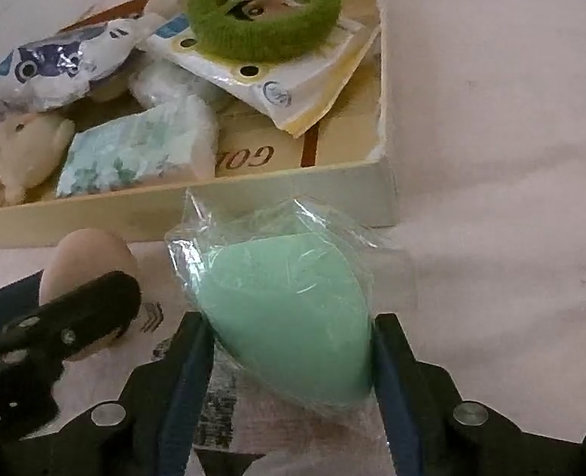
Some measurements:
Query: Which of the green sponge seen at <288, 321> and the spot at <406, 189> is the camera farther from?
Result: The spot at <406, 189> is farther.
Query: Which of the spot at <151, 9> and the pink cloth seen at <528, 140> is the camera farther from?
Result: The spot at <151, 9> is farther.
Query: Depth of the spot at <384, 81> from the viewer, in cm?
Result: I'd estimate 17 cm.
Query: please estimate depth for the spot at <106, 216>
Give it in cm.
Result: Its depth is about 19 cm.
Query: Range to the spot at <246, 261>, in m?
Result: It's roughly 0.11 m from the lens.
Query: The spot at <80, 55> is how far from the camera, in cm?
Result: The depth is 23 cm.
